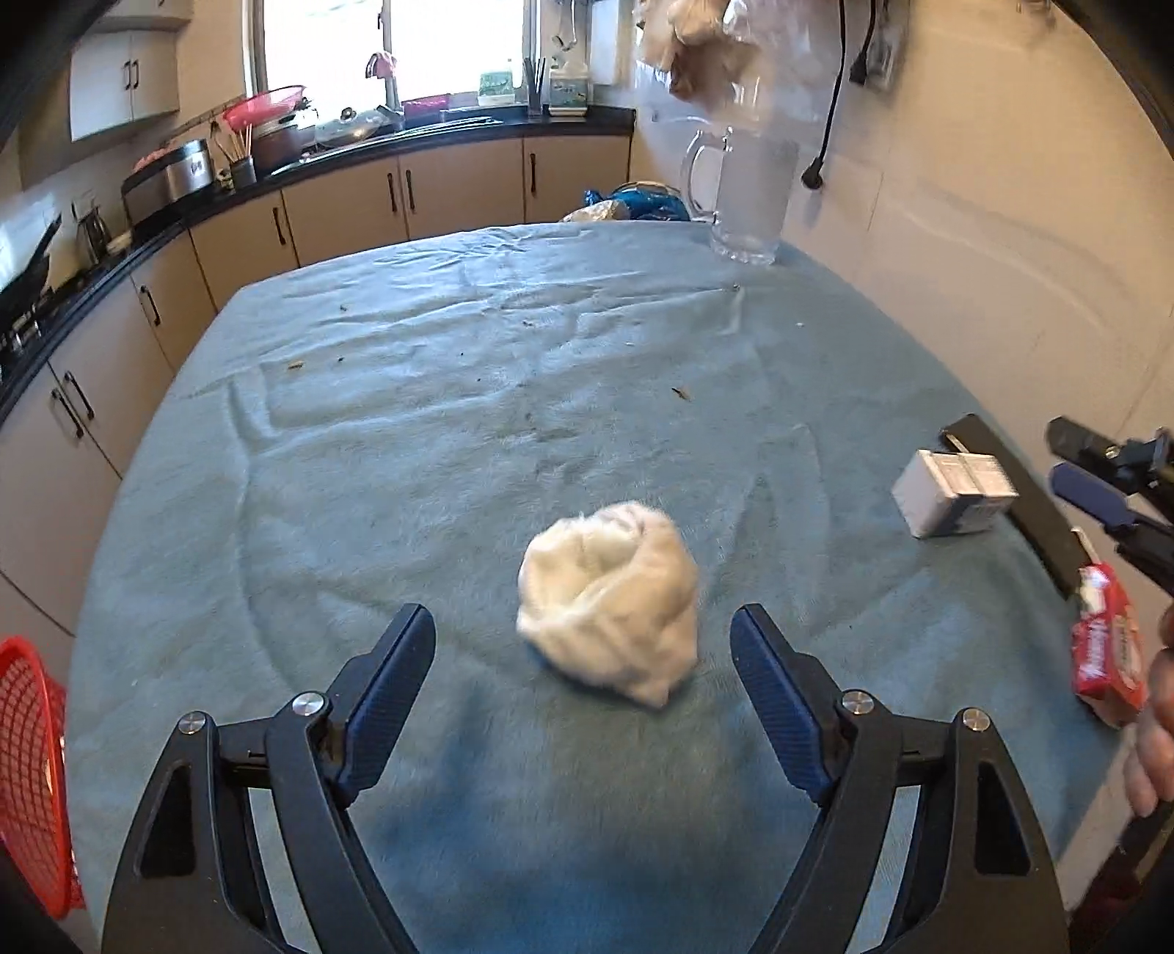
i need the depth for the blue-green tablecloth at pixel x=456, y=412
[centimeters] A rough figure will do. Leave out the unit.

24

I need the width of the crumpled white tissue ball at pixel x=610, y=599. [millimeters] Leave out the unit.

57

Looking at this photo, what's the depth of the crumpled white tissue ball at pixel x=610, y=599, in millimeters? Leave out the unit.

118

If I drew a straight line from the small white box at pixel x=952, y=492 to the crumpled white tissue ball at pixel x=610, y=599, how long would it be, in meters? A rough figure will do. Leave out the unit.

0.19

